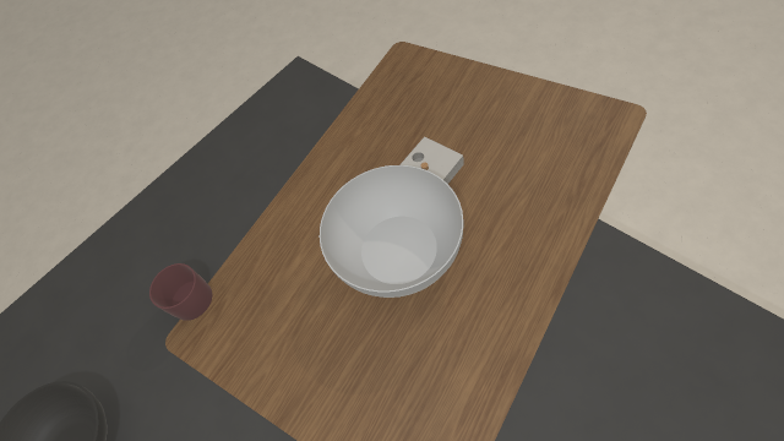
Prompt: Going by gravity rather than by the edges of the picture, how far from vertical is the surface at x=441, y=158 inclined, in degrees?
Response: 90 deg

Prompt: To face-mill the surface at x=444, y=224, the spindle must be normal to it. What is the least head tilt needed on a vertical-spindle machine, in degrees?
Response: 48 deg

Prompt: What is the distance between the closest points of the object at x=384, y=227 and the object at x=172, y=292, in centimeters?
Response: 18.0 centimetres

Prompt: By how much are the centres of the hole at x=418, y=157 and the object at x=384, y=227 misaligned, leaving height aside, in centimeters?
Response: 14.7 centimetres

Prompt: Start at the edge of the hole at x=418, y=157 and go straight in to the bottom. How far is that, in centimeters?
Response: 1.4 centimetres

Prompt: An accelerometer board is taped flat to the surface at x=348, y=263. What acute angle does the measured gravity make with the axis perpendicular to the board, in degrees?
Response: 49 deg

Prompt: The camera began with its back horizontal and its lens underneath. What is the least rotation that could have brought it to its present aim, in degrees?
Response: 32 deg

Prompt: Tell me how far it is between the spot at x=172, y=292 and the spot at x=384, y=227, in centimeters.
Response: 31.5 centimetres

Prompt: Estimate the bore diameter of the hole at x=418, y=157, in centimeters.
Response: 1.8 centimetres

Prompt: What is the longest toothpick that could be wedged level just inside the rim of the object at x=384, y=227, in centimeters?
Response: 18.0 centimetres

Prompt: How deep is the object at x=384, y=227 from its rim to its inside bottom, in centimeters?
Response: 6.9 centimetres

